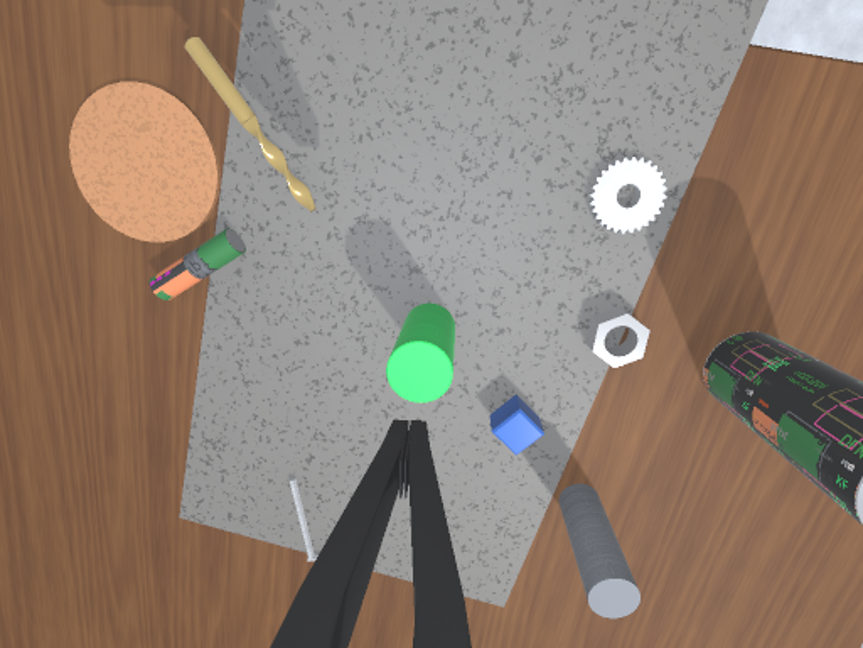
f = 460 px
pre-approach end effector alignment for the battery at (x=198, y=264) (mm; use signs: + is left and down) ... [147, -34]
the drill bit at (x=246, y=117) fingertip range (mm) ... 220
fingertip offset to the gear at (x=644, y=198) (mm; positive means left and down and forward) ... [-130, -75, 145]
